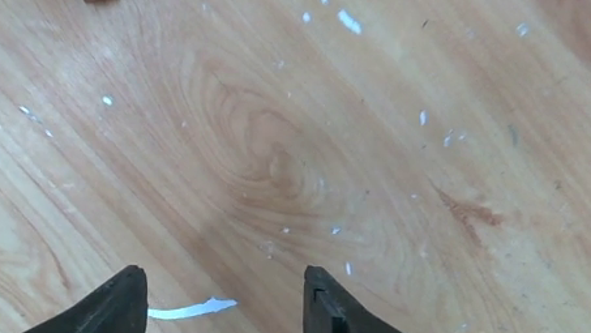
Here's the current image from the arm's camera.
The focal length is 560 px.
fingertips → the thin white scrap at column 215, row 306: 4 cm.
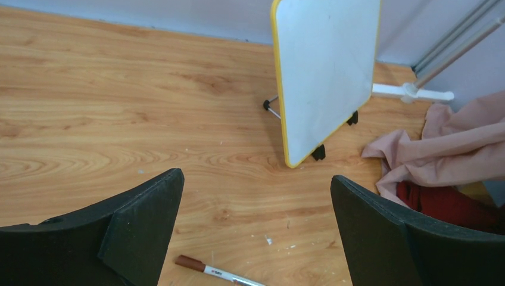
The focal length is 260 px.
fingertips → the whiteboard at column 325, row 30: 35 cm.
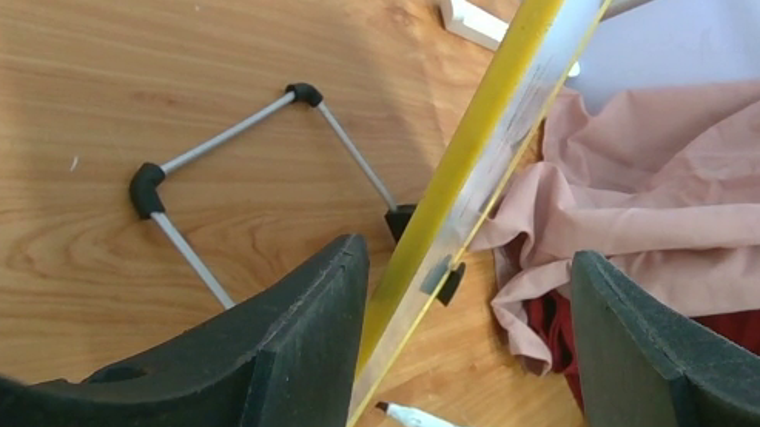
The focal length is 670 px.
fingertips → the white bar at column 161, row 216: 19 cm.
